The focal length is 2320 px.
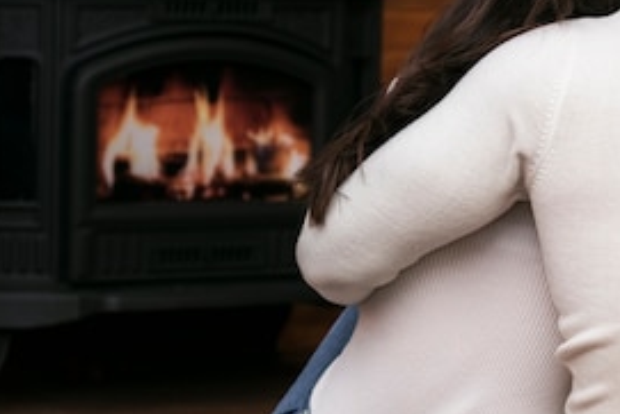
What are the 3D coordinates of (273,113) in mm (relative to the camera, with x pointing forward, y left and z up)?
(3879, 61, 156)

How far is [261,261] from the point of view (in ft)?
12.6

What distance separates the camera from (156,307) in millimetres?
3715

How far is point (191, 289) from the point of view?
12.4 feet

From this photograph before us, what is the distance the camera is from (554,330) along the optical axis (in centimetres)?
214

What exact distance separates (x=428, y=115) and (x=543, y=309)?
24cm

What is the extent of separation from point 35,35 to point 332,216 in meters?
1.62

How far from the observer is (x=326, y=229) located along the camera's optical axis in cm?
211

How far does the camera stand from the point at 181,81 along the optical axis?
3796mm

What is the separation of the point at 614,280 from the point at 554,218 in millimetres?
76

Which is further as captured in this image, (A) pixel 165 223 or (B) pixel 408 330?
(A) pixel 165 223

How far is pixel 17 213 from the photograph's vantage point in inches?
145

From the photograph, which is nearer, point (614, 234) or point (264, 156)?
point (614, 234)

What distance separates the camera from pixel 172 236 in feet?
12.3

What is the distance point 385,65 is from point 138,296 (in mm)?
971

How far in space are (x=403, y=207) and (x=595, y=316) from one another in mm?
194

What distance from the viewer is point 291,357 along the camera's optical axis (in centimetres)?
436

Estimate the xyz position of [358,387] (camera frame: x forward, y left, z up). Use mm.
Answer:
(2217, -46, -172)

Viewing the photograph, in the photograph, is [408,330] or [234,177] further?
[234,177]

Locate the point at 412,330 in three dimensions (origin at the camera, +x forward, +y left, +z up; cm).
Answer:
(216, -10, -12)

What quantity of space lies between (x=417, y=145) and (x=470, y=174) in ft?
0.17
